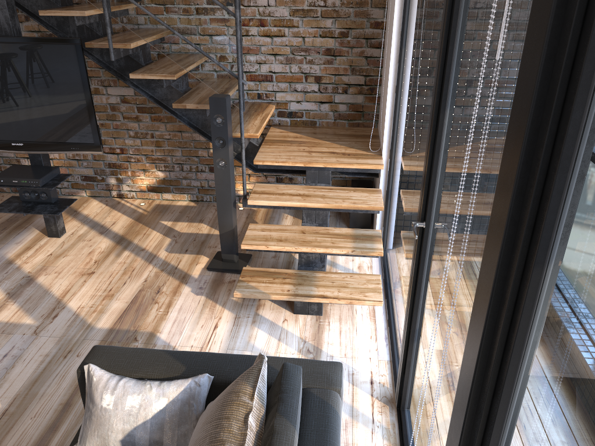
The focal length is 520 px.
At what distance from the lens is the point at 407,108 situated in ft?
9.24

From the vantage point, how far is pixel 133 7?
3070 millimetres

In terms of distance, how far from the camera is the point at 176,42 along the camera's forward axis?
3141mm

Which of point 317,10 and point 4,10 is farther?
point 317,10

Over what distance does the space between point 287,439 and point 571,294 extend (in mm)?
1004

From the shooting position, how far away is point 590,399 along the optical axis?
0.70 metres

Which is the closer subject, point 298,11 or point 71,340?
point 71,340

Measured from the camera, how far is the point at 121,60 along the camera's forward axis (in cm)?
372

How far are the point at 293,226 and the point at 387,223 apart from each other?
0.70 m

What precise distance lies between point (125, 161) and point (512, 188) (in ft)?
13.7

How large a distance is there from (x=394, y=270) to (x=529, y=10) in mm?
2181

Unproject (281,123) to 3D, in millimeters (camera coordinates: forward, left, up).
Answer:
(4297, 133, 892)

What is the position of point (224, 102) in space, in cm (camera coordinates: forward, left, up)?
(314, 45, 78)

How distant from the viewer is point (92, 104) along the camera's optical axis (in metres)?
3.38

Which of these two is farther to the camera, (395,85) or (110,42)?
(395,85)

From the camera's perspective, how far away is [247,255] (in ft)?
12.4

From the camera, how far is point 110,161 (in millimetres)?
4602

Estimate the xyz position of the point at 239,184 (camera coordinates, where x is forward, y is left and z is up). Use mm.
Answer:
(4582, 514, 409)

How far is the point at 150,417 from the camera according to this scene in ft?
5.78

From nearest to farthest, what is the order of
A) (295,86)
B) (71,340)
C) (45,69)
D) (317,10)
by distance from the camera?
1. (71,340)
2. (45,69)
3. (317,10)
4. (295,86)

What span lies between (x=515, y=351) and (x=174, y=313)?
2530mm

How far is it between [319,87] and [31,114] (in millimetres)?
2108

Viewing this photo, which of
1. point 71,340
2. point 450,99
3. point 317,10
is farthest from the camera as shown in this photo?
point 317,10
